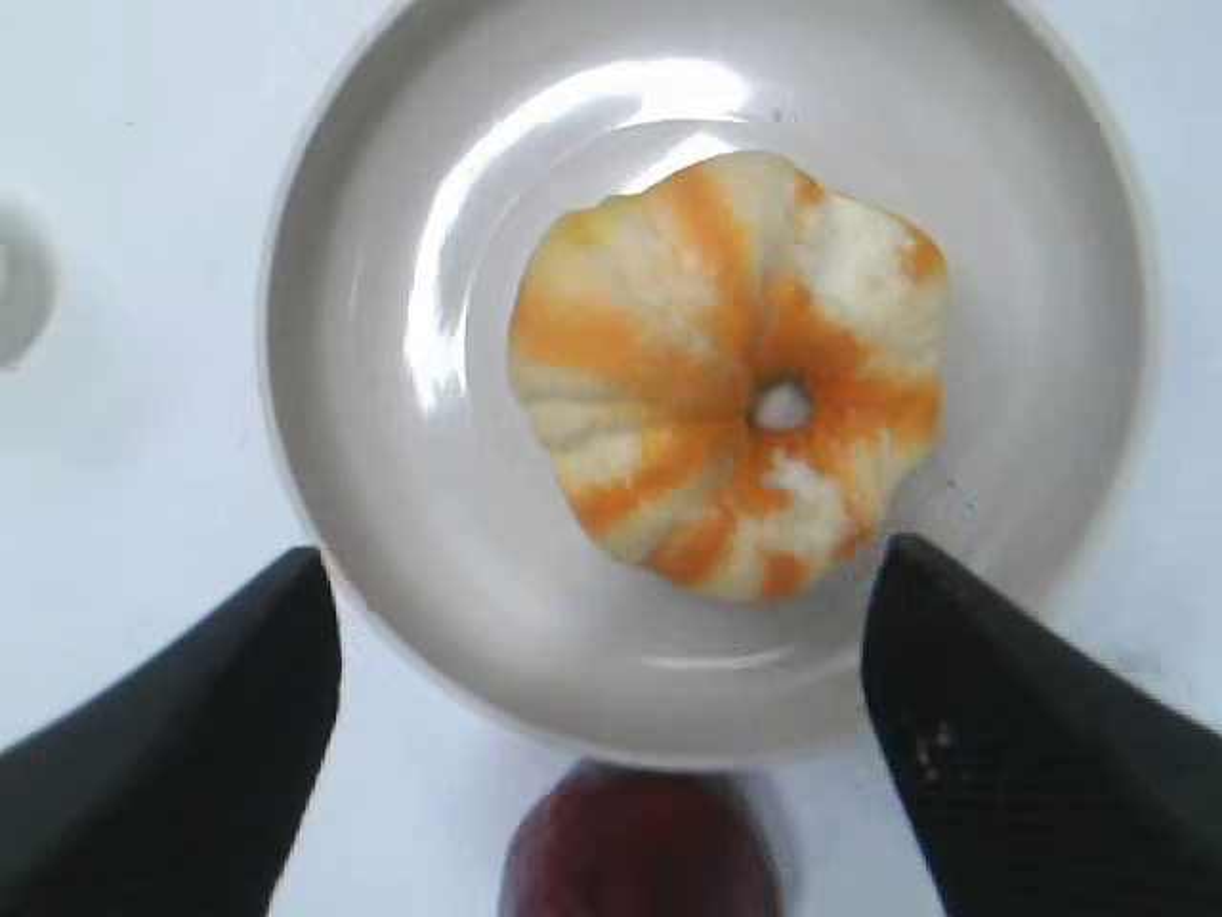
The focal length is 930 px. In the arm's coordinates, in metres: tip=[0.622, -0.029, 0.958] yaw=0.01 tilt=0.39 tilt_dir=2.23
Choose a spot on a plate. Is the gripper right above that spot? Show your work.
Plate: at (365, 230)
Spot straight below the gripper: (718, 462)
Gap right in the picture: about -0.101 m
Gap up in the picture: about 0.063 m
Picture right, in the arm's axes = (cos(yaw), sin(yaw)) = (cos(0.01), sin(0.01)) = (1.000, 0.010)
Picture up, in the arm's axes = (-sin(yaw), cos(yaw)) = (-0.010, 1.000)
Move = gap right * picture right + gap up * picture up = -0.101 * (1.000, 0.010) + 0.063 * (-0.010, 1.000) = (-0.102, 0.062) m
Target = tip + move = (0.622, -0.029) + (-0.102, 0.062) = (0.520, 0.033) m
Length of the move = sqrt((-0.102)^2 + 0.062^2) = 0.119 m
Lined up (within 0.02 m)? 0.119 >= 0.02, so no
